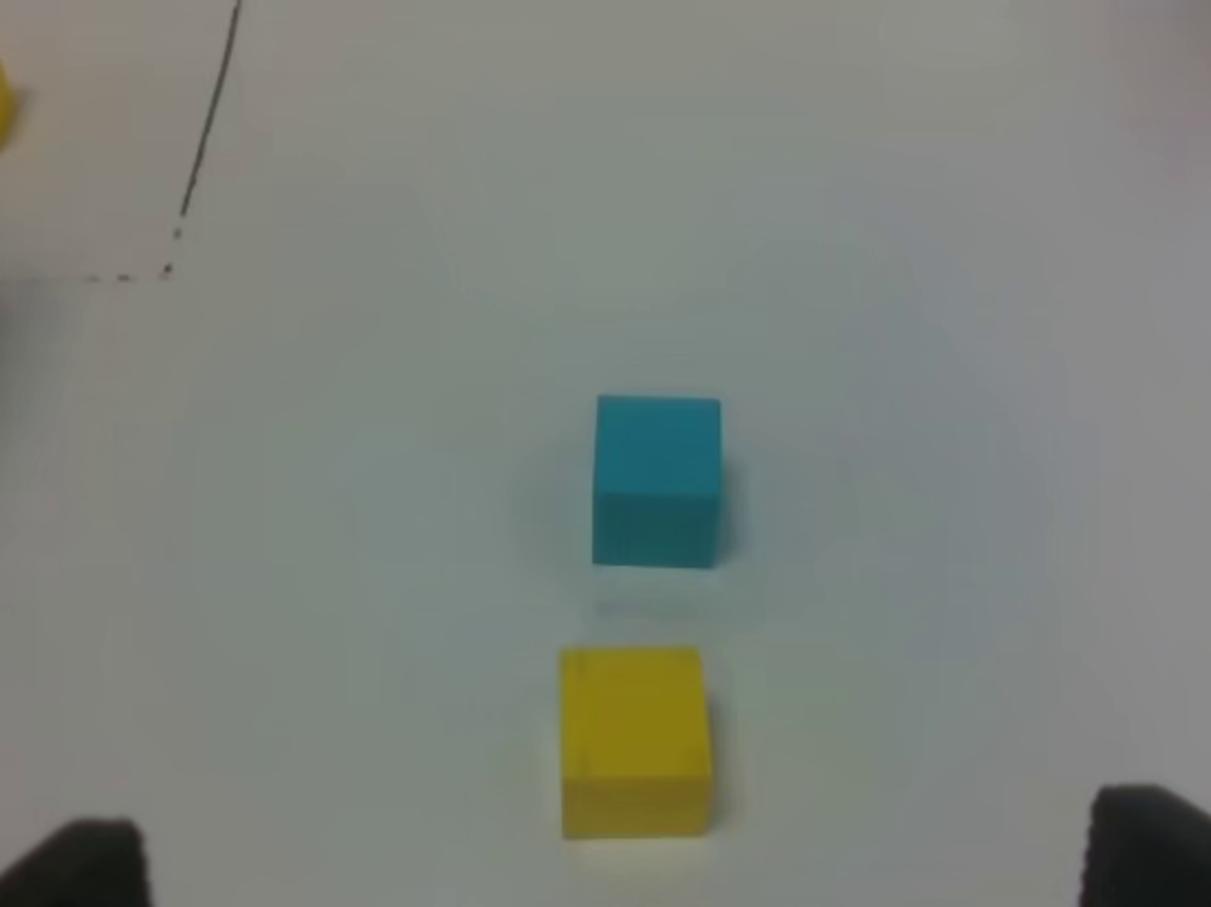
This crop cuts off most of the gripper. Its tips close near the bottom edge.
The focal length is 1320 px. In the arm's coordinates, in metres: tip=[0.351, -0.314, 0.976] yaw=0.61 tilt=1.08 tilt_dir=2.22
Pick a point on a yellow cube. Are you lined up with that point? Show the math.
Yellow cube: pixel (637, 740)
Spot straight below the gripper: below the picture
Error right in the picture ≈ 0.002 m
Error up in the picture ≈ 0.132 m
Picture right, in the arm's axes = (cos(yaw), sin(yaw)) = (cos(0.61), sin(0.61)) = (0.820, 0.573)
Picture up, in the arm's axes = (-sin(yaw), cos(yaw)) = (-0.573, 0.820)
Move = error right · picture right + error up · picture up = 0.002 · (0.820, 0.573) + 0.132 · (-0.573, 0.820) = (-0.074, 0.109) m
Target = tip + move = (0.351, -0.314) + (-0.074, 0.109) = (0.277, -0.205) m
Length of the move = √((-0.074)² + 0.109²) = 0.132 m
Lined up (within 0.02 m)? 0.132 ≥ 0.02, so no
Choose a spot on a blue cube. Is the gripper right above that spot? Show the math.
Blue cube: pixel (655, 481)
Spot straight below the gripper: below the picture
Error right in the picture ≈ 0.012 m
Error up in the picture ≈ 0.220 m
Picture right, in the arm's axes = (cos(yaw), sin(yaw)) = (cos(0.61), sin(0.61)) = (0.820, 0.573)
Picture up, in the arm's axes = (-sin(yaw), cos(yaw)) = (-0.573, 0.820)
Move = error right · picture right + error up · picture up = 0.012 · (0.820, 0.573) + 0.220 · (-0.573, 0.820) = (-0.116, 0.187) m
Target = tip + move = (0.351, -0.314) + (-0.116, 0.187) = (0.235, -0.127) m
Length of the move = √((-0.116)² + 0.187²) = 0.220 m
Lined up (within 0.02 m)? 0.220 ≥ 0.02, so no
